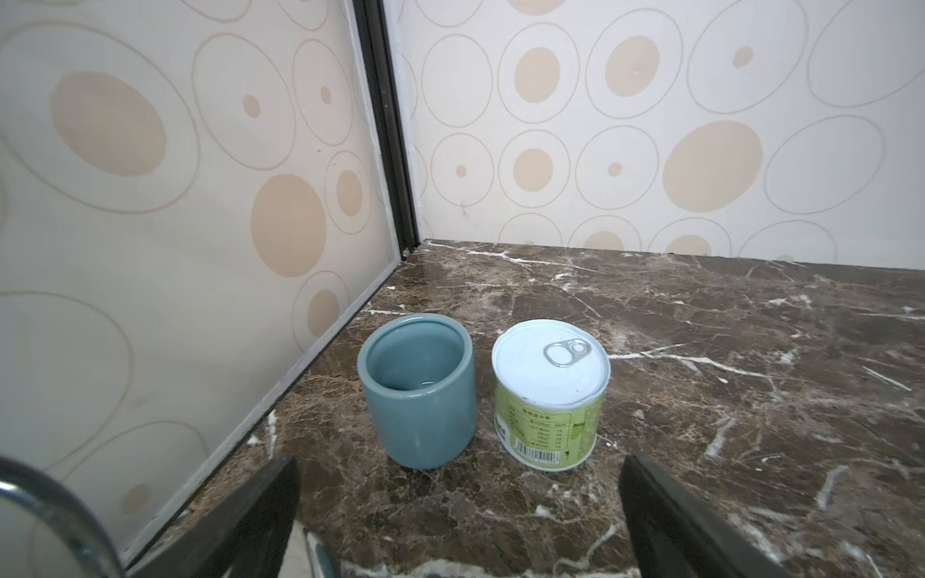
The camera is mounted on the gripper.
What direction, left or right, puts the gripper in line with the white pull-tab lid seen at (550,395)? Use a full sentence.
With respect to the fingers, the white pull-tab lid is located on the right.
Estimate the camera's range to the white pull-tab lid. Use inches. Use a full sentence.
As far as I can tell, the white pull-tab lid is 7.5 in from the camera.
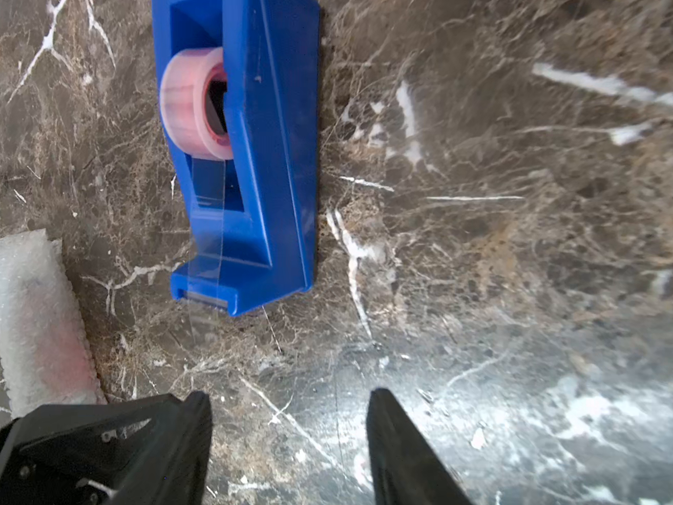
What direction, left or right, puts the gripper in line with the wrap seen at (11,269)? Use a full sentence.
With respect to the fingers, the wrap is located on the left.
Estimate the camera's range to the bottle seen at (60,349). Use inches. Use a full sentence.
As far as I can tell, the bottle is 12.3 in from the camera.
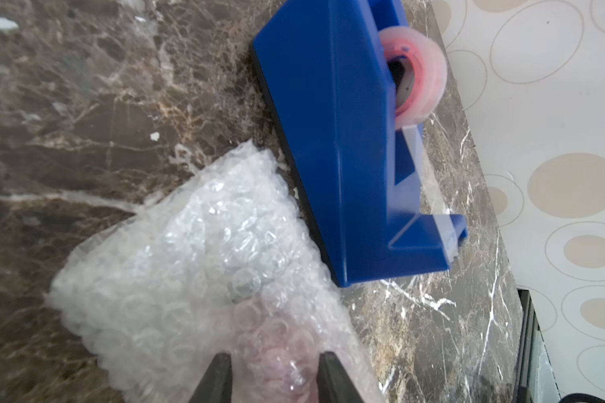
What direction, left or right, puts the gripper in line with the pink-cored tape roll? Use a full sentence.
With respect to the fingers, the pink-cored tape roll is located on the right.
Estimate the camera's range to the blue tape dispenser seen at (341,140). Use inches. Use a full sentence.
As far as I can tell, the blue tape dispenser is 5.5 in from the camera.
